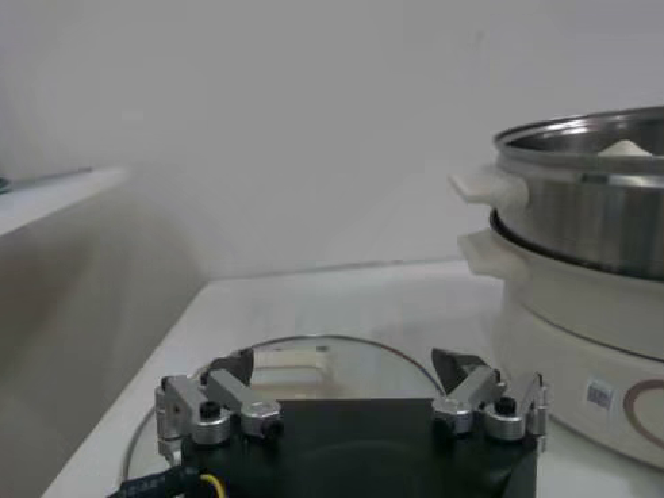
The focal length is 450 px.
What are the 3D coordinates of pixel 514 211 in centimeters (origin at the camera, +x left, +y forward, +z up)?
(-14.1, 35.0, 2.9)

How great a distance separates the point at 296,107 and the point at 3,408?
844 millimetres

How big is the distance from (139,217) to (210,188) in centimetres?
13.3

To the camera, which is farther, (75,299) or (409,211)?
(75,299)

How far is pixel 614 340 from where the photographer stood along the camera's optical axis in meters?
0.299

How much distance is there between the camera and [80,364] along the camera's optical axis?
32.70 inches

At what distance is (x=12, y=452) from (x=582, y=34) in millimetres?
1283

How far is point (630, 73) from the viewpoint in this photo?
62.8 cm

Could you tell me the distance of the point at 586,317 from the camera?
309mm

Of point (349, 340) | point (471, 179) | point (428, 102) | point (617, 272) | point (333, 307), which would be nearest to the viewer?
point (617, 272)

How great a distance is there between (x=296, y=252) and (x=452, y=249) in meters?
0.252

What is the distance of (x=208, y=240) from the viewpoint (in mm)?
738

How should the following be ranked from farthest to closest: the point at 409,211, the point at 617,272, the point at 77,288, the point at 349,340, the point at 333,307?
the point at 77,288, the point at 409,211, the point at 333,307, the point at 349,340, the point at 617,272

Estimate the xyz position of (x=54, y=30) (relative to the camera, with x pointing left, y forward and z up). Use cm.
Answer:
(40.7, 64.0, 32.0)

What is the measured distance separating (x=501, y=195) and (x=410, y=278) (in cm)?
35.0

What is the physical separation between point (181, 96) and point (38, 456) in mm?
816

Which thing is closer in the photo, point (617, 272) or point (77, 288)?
point (617, 272)

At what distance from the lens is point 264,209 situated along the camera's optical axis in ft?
2.349

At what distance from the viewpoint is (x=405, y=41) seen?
0.628m

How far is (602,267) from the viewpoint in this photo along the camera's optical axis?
0.285m

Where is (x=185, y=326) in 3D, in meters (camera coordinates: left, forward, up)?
(0.202, 0.606, -0.107)

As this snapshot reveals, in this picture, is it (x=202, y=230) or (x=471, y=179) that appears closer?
(x=471, y=179)

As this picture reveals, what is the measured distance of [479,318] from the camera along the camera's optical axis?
53.8 cm
